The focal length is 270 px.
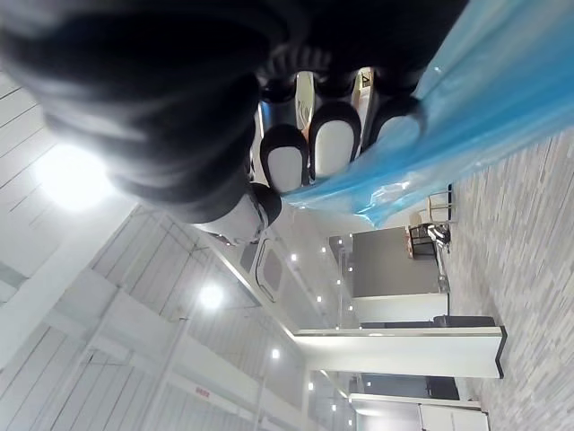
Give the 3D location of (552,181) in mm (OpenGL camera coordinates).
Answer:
(1482, 235, -1459)

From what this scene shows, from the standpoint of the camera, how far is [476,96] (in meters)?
0.08

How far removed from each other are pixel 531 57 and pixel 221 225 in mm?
100

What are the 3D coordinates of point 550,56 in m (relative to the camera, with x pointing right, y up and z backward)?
(0.067, 0.042, -0.066)

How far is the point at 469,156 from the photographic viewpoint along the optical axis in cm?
8.8

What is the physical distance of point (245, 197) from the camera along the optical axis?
9.4 cm

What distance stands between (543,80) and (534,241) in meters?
2.33

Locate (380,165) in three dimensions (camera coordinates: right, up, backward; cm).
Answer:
(3.7, 2.2, -10.0)

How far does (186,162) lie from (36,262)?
1.95 metres

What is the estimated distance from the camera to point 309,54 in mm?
60

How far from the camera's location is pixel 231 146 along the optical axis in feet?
0.22

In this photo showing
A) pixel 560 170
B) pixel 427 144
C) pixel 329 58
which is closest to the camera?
pixel 329 58

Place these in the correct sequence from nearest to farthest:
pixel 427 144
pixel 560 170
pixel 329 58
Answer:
pixel 329 58 → pixel 427 144 → pixel 560 170

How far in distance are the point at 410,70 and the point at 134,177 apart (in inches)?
3.00

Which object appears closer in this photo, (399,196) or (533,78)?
(533,78)

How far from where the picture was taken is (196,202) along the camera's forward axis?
0.08 metres

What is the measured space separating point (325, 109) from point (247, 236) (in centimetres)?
5.5

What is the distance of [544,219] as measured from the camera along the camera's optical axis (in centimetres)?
160.0

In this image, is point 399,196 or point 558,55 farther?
point 399,196

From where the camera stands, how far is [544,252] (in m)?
1.67

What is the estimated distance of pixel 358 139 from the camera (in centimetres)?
9.7

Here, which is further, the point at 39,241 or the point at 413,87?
the point at 39,241

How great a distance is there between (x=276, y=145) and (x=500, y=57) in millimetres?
69
